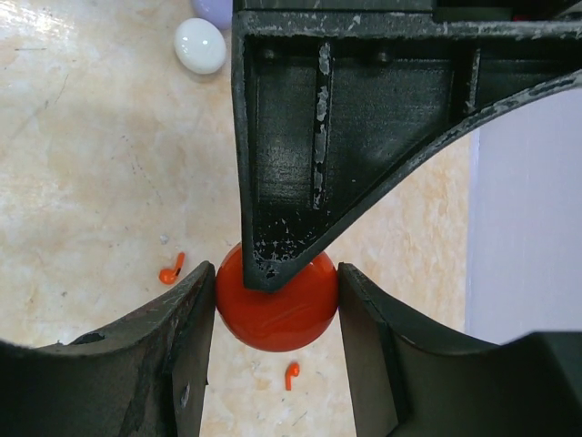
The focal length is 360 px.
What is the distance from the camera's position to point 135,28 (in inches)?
12.31

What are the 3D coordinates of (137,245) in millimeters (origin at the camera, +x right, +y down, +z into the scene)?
(-137, 21, 317)

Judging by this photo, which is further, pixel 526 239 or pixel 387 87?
pixel 526 239

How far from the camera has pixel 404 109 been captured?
0.311ft

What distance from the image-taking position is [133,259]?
31.5 cm

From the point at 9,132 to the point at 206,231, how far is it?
0.572 feet

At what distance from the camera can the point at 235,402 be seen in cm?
37.6

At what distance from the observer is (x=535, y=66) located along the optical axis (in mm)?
89

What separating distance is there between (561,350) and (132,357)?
0.204ft

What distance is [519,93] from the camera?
0.279 ft

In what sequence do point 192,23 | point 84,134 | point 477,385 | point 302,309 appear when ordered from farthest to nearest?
point 192,23 → point 84,134 → point 302,309 → point 477,385

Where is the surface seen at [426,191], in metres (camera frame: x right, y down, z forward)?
(0.215, -0.047, 0.565)

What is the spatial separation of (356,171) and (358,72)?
2.6cm

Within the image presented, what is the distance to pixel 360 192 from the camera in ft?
0.338

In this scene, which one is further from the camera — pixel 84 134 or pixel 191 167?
pixel 191 167

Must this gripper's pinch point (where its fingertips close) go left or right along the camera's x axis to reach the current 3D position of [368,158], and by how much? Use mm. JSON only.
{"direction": "right", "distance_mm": 26}

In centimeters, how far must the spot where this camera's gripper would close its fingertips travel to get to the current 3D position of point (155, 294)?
22.0

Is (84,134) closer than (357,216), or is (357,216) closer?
(357,216)

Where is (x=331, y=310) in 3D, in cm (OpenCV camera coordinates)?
(1.5, 3.4, 13.5)

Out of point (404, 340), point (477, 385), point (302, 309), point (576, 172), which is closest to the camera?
point (477, 385)

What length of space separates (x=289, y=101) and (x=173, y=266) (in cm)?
27.2

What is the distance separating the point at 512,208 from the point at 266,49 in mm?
634

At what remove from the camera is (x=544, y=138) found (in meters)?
0.566

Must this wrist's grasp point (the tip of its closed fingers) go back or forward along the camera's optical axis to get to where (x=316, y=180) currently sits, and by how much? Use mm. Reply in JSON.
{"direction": "back", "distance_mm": 46}

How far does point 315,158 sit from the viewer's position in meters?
0.101

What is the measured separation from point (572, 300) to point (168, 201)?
582 mm

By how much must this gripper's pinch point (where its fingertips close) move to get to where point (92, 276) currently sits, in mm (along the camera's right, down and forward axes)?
(-163, 26, 148)
